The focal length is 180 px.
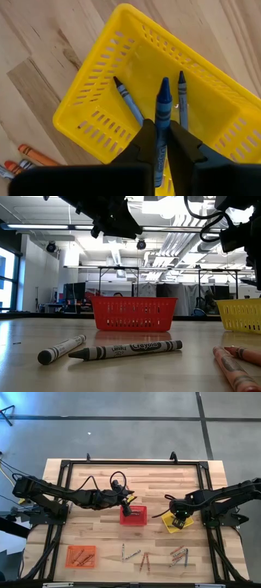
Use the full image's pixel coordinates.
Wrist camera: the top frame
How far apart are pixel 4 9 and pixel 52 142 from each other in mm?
160

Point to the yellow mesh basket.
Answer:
(106,70)

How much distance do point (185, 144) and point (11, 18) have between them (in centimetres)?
22.9

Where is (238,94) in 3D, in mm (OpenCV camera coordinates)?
(79, -3, 120)

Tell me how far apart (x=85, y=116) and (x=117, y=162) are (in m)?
0.121

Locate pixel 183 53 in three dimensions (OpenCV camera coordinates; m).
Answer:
(0.037, -0.032, 0.121)

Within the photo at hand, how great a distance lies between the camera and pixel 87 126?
166 millimetres

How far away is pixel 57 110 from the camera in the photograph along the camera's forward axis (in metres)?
0.149

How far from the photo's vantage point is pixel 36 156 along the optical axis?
231 millimetres

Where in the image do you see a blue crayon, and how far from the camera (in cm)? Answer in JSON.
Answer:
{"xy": [162, 117], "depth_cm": 8.9}

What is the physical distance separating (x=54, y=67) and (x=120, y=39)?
9.8 cm

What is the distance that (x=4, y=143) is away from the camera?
0.244 metres

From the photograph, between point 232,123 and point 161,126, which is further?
point 232,123

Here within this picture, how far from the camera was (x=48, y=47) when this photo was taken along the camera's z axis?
203 millimetres

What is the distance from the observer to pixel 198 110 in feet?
0.585

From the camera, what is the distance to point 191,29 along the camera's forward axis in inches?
6.55

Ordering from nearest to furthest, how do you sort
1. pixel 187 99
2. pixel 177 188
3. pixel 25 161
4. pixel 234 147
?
pixel 177 188 → pixel 234 147 → pixel 187 99 → pixel 25 161

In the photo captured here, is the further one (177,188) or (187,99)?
(187,99)

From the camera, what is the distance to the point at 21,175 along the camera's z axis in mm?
36
